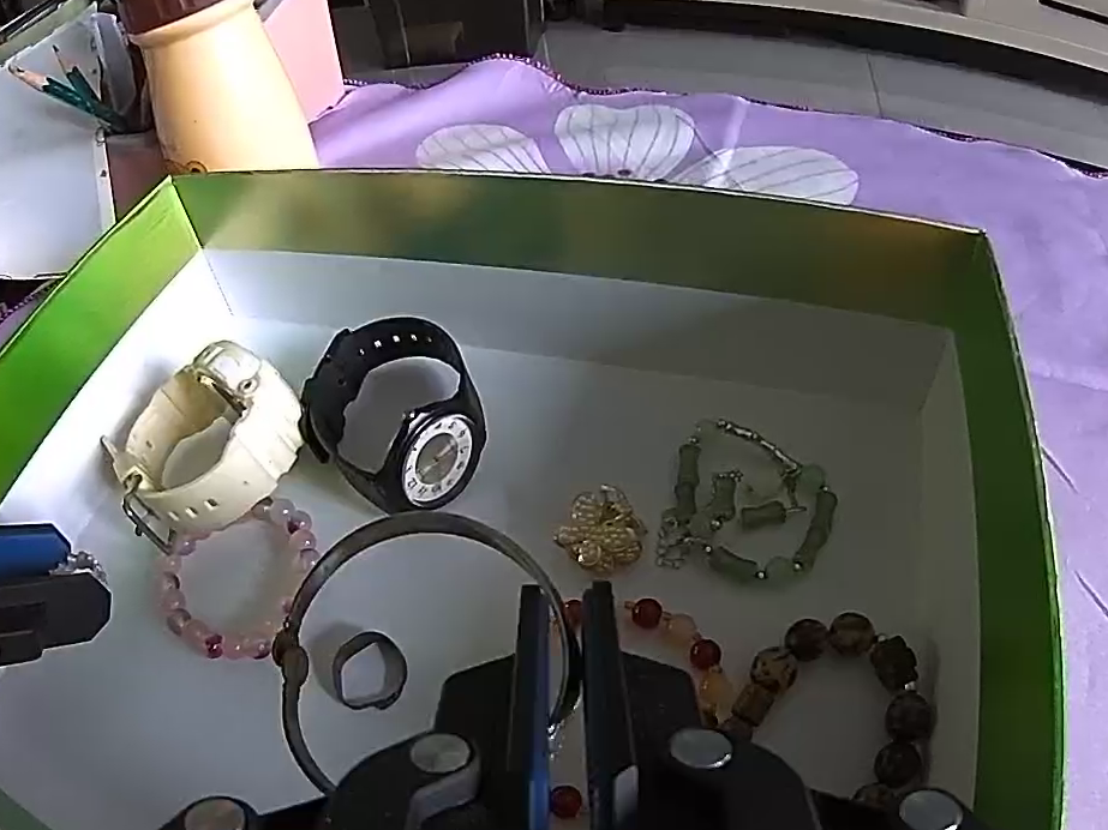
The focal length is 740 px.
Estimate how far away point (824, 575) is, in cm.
19.0
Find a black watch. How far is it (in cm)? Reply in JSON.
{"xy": [430, 464], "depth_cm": 20.8}
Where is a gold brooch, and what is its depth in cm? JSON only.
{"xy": [603, 535], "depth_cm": 19.7}
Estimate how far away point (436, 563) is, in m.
0.204
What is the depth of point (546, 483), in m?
0.219
